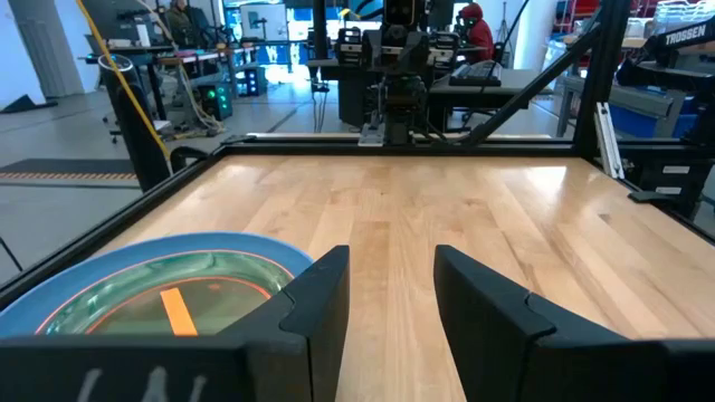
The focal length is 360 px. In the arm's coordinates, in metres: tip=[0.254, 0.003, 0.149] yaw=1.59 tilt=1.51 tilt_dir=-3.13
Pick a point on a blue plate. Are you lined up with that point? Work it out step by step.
Blue plate: at (36, 306)
Spot straight below the gripper: below the picture
Error right in the picture ≈ -0.215 m
Error up in the picture ≈ 0.088 m
Picture right, in the arm's axes = (cos(yaw), sin(yaw)) = (cos(1.59), sin(1.59)) = (-0.019, 1.000)
Picture up, in the arm's axes = (-sin(yaw), cos(yaw)) = (-1.000, -0.019)
Move = error right · picture right + error up · picture up = -0.215 · (-0.019, 1.000) + 0.088 · (-1.000, -0.019) = (-0.084, -0.217) m
New position = tip + move = (0.254, 0.003) + (-0.084, -0.217) = (0.170, -0.214) m
Length of the move = √((-0.084)² + (-0.217)²) = 0.233 m
Lined up (within 0.02 m)? 0.233 ≥ 0.02, so no
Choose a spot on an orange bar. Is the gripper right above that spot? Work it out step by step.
Orange bar: at (174, 306)
Spot straight below the gripper: below the picture
Error right in the picture ≈ -0.145 m
Error up in the picture ≈ 0.113 m
Picture right, in the arm's axes = (cos(yaw), sin(yaw)) = (cos(1.59), sin(1.59)) = (-0.019, 1.000)
Picture up, in the arm's axes = (-sin(yaw), cos(yaw)) = (-1.000, -0.019)
Move = error right · picture right + error up · picture up = -0.145 · (-0.019, 1.000) + 0.113 · (-1.000, -0.019) = (-0.110, -0.147) m
New position = tip + move = (0.254, 0.003) + (-0.110, -0.147) = (0.144, -0.144) m
Length of the move = √((-0.110)² + (-0.147)²) = 0.184 m
Lined up (within 0.02 m)? 0.184 ≥ 0.02, so no
